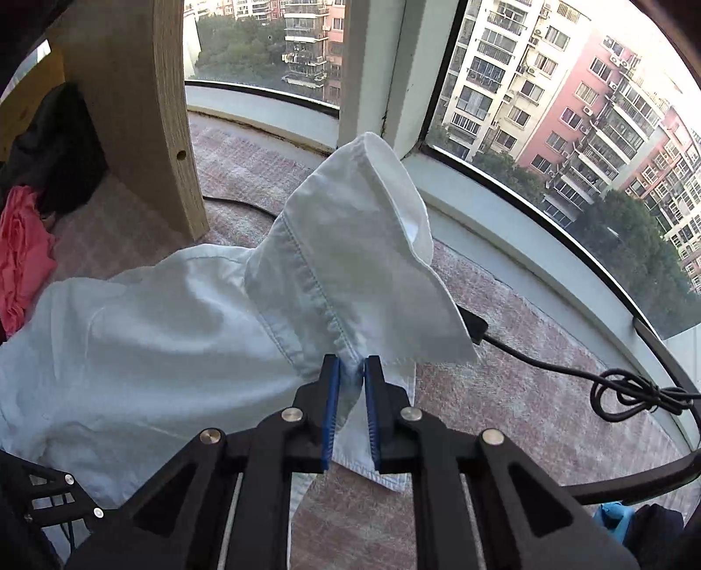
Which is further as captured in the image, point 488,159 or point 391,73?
point 488,159

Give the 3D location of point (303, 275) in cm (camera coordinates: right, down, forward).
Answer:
(-2.2, -0.8, 12.1)

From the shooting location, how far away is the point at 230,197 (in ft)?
0.66

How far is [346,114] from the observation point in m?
0.14

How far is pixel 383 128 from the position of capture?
163mm

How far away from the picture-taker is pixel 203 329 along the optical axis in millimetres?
119

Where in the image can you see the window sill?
(504, 228)

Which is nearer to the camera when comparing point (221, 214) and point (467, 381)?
point (467, 381)

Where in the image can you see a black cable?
(622, 390)

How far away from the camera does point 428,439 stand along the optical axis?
0.07 metres

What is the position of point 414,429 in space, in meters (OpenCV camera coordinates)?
(0.018, 0.040, 0.070)

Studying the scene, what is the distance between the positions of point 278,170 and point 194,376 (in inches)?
7.05

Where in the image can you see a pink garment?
(22, 254)

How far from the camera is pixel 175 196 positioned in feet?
0.48

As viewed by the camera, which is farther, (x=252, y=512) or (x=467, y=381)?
(x=467, y=381)

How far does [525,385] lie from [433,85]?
0.737 ft

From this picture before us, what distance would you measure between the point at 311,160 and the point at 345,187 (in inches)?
5.39

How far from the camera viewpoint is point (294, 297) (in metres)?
0.12

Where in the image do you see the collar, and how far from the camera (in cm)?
(351, 246), 11.4 cm

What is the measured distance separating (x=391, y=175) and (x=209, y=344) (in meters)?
0.12

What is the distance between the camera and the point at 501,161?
17.5 cm

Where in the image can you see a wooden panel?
(149, 110)
